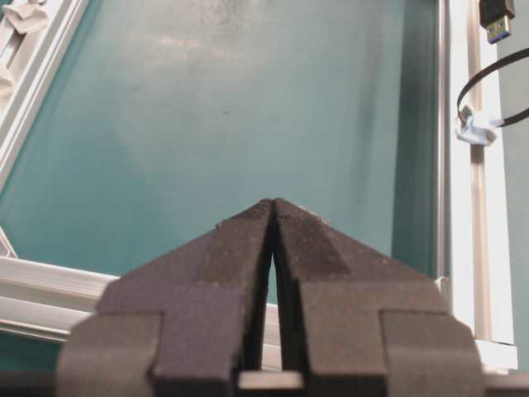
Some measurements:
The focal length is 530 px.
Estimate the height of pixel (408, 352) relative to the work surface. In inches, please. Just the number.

8.1

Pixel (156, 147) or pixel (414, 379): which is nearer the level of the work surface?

pixel (156, 147)

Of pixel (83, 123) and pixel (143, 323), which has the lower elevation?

pixel (83, 123)

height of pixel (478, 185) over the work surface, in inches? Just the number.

1.0

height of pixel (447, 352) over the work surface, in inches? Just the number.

8.1

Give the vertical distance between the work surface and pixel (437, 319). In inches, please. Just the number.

8.0

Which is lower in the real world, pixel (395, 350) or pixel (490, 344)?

pixel (490, 344)

